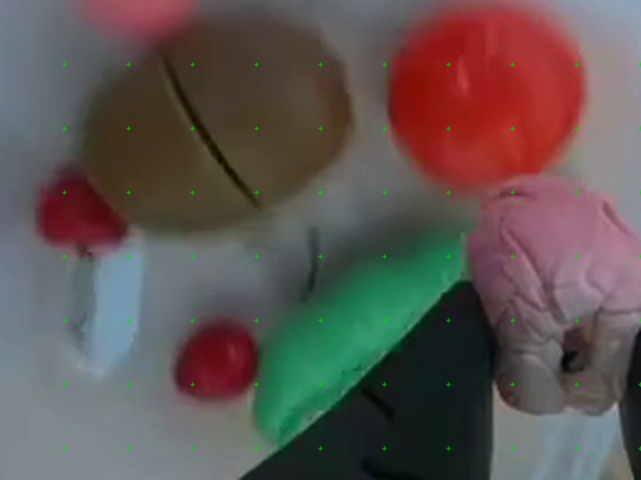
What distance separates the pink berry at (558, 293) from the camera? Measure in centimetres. 8.9 centimeters
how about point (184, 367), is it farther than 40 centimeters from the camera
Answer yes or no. no
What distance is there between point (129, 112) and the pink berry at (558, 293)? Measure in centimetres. 12.9 centimeters
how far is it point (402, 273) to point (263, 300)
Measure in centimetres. 5.8 centimeters
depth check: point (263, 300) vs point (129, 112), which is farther point (263, 300)
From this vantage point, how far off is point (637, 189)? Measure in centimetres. 26.1 centimeters
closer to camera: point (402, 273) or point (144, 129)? point (144, 129)
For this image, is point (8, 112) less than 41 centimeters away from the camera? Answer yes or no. yes
